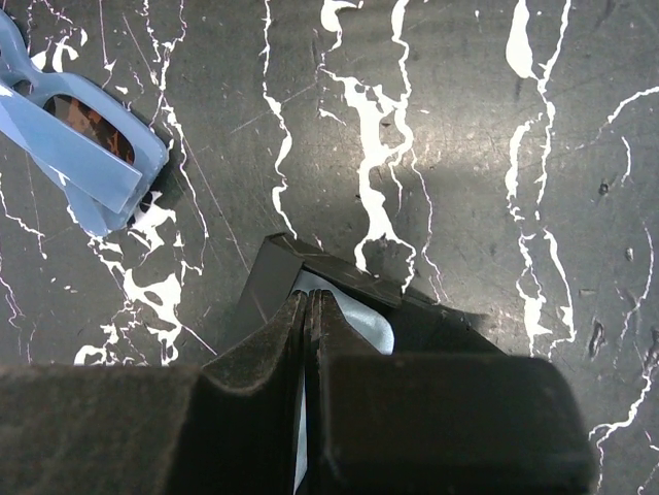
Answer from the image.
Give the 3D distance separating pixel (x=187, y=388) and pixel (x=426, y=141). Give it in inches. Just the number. 5.5
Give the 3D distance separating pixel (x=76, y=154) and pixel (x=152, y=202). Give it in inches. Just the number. 1.3
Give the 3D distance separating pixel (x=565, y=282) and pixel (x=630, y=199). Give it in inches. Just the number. 1.4
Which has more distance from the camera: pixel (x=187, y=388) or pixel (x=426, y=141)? pixel (x=426, y=141)
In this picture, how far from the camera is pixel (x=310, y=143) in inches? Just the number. 6.3
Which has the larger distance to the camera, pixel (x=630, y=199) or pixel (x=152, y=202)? pixel (x=152, y=202)
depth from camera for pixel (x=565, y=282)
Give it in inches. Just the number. 6.0
